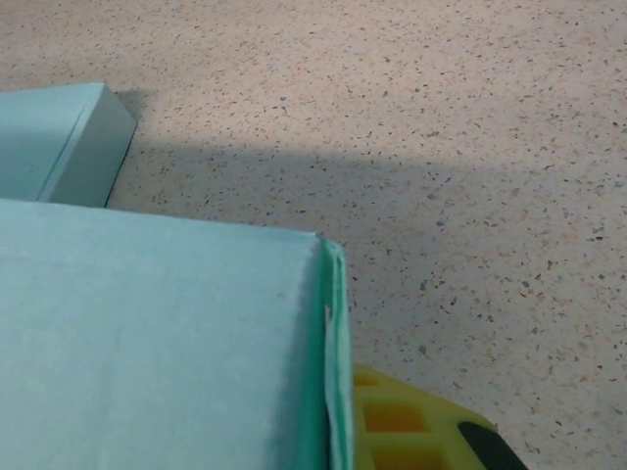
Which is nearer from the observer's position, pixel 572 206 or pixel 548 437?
pixel 548 437

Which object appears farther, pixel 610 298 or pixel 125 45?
pixel 125 45

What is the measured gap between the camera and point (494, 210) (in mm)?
203

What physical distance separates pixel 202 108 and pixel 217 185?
76 millimetres

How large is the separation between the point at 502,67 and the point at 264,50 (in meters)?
0.174

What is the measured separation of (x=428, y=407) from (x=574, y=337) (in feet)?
0.458

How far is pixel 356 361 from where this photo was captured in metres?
0.184

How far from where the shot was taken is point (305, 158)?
24.5cm

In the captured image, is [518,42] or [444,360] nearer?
[444,360]

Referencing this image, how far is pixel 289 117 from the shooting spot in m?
0.263

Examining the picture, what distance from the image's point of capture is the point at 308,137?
252 mm

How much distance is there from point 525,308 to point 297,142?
0.164 meters

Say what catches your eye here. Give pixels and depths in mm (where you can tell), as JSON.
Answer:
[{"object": "panel", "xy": [147, 343]}, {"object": "upright wall", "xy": [328, 372]}, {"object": "box", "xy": [59, 143], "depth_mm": 238}]

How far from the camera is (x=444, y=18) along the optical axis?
0.275 meters

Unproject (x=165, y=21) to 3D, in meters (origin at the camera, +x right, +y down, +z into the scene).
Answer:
(-0.138, -0.201, 0.350)

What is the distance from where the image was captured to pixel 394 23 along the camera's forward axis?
28.3 centimetres

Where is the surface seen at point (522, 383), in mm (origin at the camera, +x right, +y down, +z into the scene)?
(90, 63, 165)

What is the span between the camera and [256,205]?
0.777 ft
